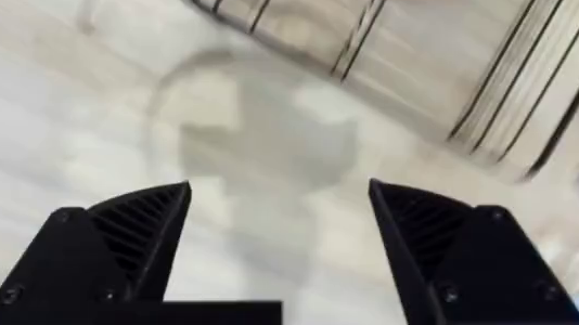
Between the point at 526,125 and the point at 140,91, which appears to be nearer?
the point at 140,91

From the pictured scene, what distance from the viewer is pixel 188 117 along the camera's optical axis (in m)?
0.41

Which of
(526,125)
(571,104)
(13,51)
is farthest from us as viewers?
(526,125)

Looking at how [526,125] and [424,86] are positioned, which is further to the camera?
[526,125]

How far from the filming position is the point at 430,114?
0.47 metres

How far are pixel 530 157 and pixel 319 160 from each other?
0.28 m

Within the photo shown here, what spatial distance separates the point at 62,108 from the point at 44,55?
0.05m

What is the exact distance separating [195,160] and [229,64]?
0.11m

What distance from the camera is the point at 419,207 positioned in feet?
0.57

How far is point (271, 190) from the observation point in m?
0.45

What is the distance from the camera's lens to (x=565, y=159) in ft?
1.76

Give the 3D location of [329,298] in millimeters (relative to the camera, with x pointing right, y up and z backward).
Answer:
(49, -170, -501)

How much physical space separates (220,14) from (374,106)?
0.648 ft

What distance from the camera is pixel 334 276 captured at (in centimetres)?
49.5

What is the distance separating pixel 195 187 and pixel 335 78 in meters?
0.20

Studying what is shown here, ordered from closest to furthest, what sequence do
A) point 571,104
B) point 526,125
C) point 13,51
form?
1. point 13,51
2. point 571,104
3. point 526,125

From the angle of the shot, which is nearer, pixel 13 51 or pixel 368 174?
pixel 13 51

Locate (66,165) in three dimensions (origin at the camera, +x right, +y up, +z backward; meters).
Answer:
(-0.227, -0.003, -0.395)

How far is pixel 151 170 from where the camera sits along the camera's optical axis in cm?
41.6

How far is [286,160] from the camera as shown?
44.7 cm

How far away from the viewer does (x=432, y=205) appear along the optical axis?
6.83 inches

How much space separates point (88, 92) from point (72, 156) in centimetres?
6.8

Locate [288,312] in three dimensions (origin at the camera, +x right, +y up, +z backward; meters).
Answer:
(-0.001, -0.185, -0.493)
